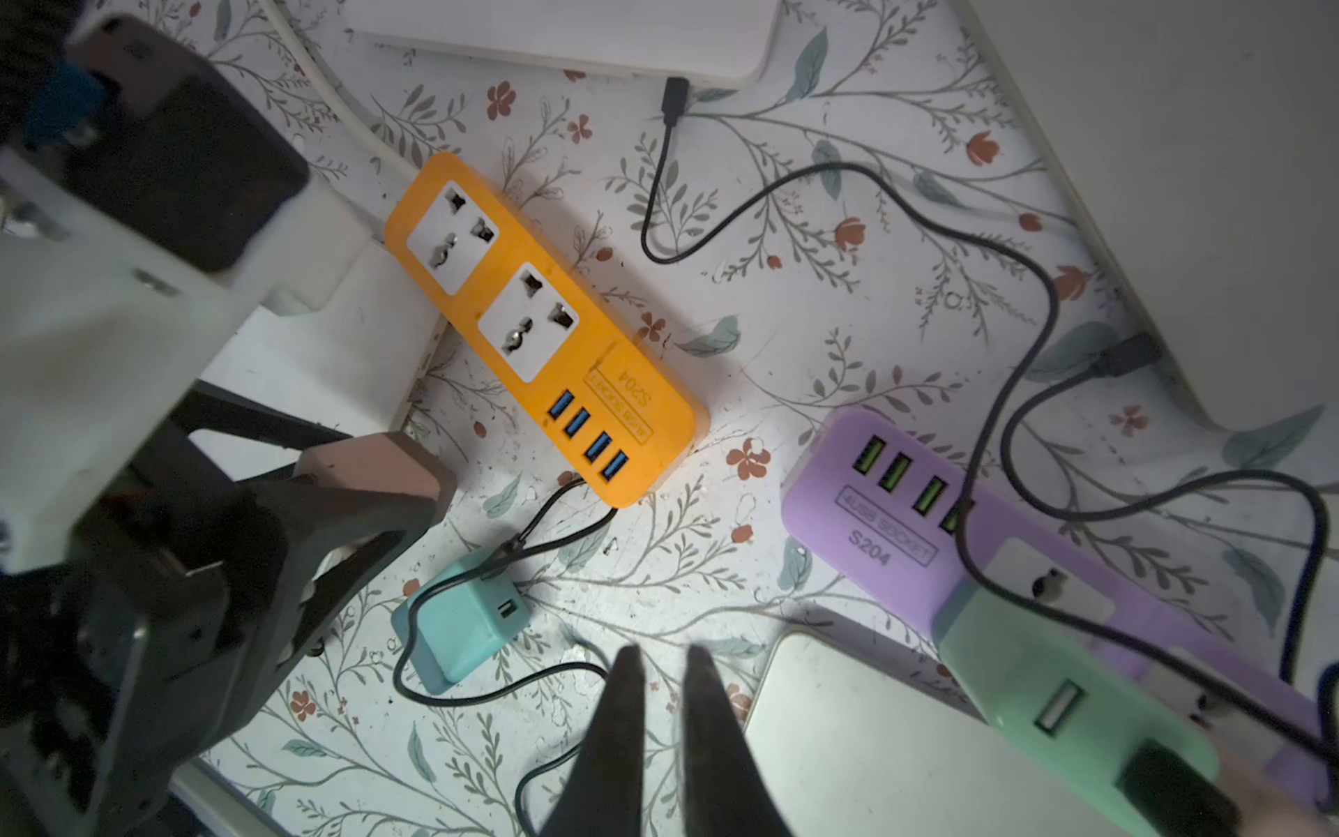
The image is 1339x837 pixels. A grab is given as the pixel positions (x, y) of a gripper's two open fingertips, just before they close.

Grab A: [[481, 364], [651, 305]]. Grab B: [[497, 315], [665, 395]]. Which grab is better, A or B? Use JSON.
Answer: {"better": "A", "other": "too_narrow"}

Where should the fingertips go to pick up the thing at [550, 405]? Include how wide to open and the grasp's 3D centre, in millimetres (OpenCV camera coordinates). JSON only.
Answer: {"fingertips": [[505, 392], [609, 263]], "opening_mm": 73, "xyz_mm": [-48, -34, 210]}

